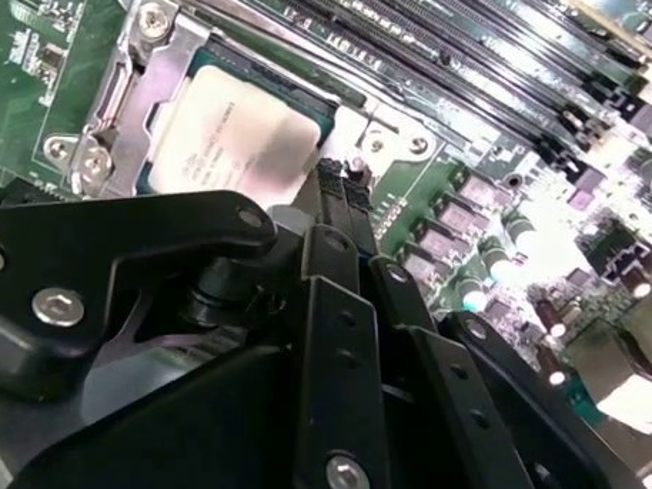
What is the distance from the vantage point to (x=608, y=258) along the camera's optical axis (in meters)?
0.181

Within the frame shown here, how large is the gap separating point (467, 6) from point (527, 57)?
0.022 meters

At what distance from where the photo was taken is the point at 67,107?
0.532ft

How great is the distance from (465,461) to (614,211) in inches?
5.28

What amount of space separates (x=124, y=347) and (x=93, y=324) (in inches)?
1.01

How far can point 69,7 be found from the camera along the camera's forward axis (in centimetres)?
14.8

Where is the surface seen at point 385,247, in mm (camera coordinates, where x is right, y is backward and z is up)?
(19, -187, -1)

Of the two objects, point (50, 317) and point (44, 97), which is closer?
point (50, 317)

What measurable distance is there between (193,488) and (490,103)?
134mm

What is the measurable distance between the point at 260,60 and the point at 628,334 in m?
0.150

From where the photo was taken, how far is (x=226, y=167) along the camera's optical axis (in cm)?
16.3

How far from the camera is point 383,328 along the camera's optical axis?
10.8 cm

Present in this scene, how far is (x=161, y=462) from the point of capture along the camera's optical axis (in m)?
0.062

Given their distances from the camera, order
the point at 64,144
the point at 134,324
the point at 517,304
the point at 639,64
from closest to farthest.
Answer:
the point at 134,324
the point at 639,64
the point at 64,144
the point at 517,304

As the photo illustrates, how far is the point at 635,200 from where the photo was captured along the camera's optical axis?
179 mm

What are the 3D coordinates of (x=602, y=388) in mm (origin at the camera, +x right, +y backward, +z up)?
(88, -187, -46)

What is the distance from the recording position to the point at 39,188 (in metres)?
0.174

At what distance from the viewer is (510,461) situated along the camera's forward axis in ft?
0.258

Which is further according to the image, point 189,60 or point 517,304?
point 517,304

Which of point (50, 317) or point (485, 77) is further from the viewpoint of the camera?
point (485, 77)

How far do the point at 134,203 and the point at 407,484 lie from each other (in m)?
0.062

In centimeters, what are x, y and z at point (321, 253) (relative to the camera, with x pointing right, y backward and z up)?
(-0.1, -11.5, -0.2)

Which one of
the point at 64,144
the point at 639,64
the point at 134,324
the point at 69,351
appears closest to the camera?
the point at 69,351
